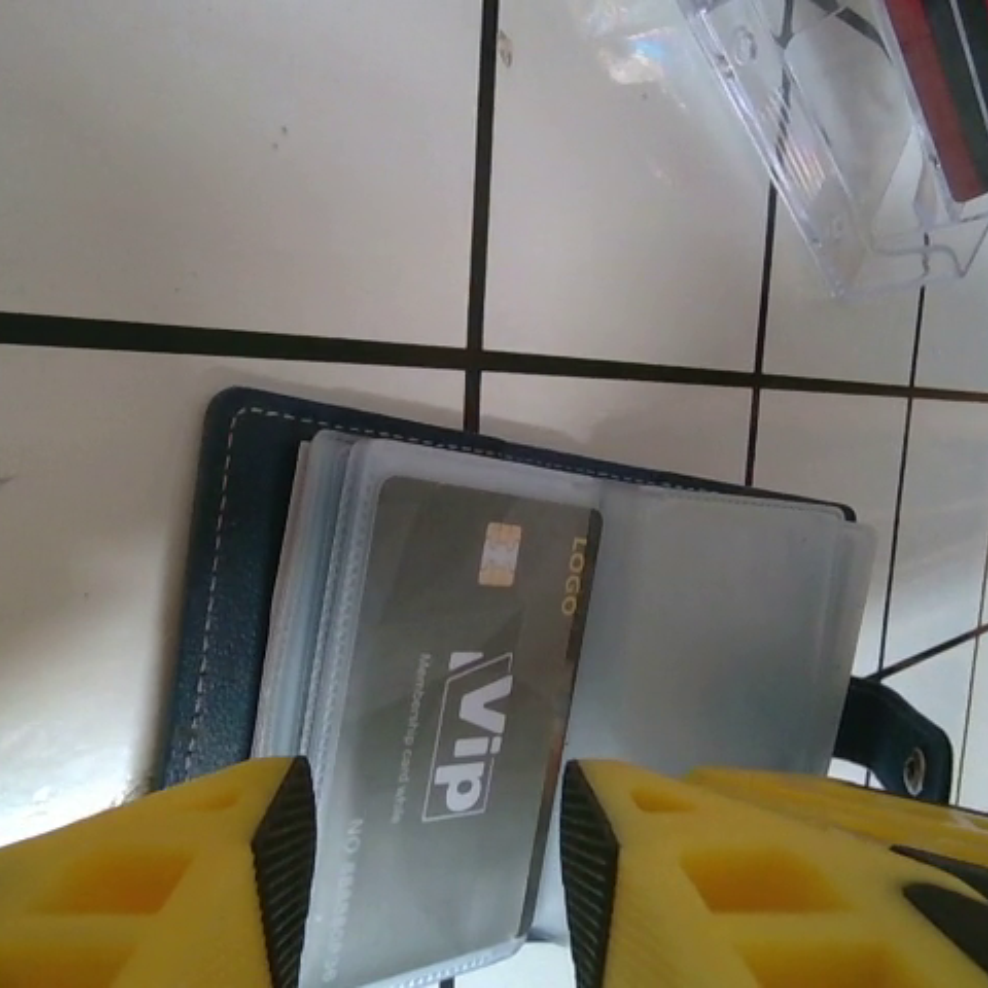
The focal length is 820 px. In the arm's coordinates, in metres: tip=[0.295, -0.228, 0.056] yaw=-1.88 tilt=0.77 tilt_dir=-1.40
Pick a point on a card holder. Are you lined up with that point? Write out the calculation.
Card holder: pixel (213, 597)
Where the gripper would land if lowered vertically: (272, 700)
Offset right in the picture: about -0.006 m
Offset up in the picture: about 0.016 m
Picture right, in the arm's axes = (cos(yaw), sin(yaw)) = (cos(-1.88), sin(-1.88)) = (-0.304, -0.953)
Picture up, in the arm's axes = (-sin(yaw), cos(yaw)) = (0.953, -0.304)
Move = offset right * picture right + offset up * picture up = -0.006 * (-0.304, -0.953) + 0.016 * (0.953, -0.304) = (0.017, 0.001) m
Target = tip + move = (0.295, -0.228) + (0.017, 0.001) = (0.312, -0.227) m
Distance to move = sqrt(0.017^2 + 0.001^2) = 0.017 m
Lined up (within 0.02 m)? 0.017 < 0.02, so yes
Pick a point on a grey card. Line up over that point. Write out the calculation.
Grey card: pixel (460, 682)
Where the gripper would land if lowered vertically: (272, 700)
Offset right in the picture: about 0.034 m
Offset up in the picture: about -0.004 m
Picture right, in the arm's axes = (cos(yaw), sin(yaw)) = (cos(-1.88), sin(-1.88)) = (-0.304, -0.953)
Picture up, in the arm's axes = (-sin(yaw), cos(yaw)) = (0.953, -0.304)
Move = offset right * picture right + offset up * picture up = 0.034 * (-0.304, -0.953) + (-0.004) * (0.953, -0.304) = (-0.014, -0.031) m
Target = tip + move = (0.295, -0.228) + (-0.014, -0.031) = (0.281, -0.259) m
Distance to move = sqrt((-0.014)^2 + (-0.031)^2) = 0.034 m
Lined up already (within 0.02 m)? 0.034 >= 0.02, so no
